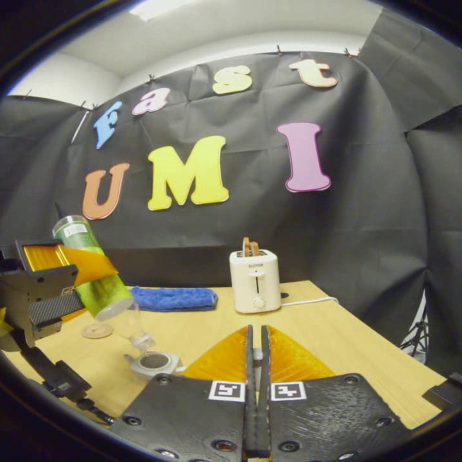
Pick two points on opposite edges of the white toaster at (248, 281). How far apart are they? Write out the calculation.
Physical span ~ 12.3 cm
Edges: (231, 283), (279, 279)
Span in pixels = sqrt((279 - 231)**2 + (283 - 279)**2) = 48 px
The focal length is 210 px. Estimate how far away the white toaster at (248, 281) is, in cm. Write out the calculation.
Distance from the camera = focal length * physical span / span in pixels = 210 * 12.3 / 48 = 53.8 cm
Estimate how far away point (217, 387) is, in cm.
6.5
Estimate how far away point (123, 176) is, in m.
0.78
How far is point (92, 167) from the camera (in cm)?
80.1
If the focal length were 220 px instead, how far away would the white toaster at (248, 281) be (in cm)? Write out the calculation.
Distance from the camera = focal length * physical span / span in pixels = 220 * 12.3 / 48 = 56.4 cm
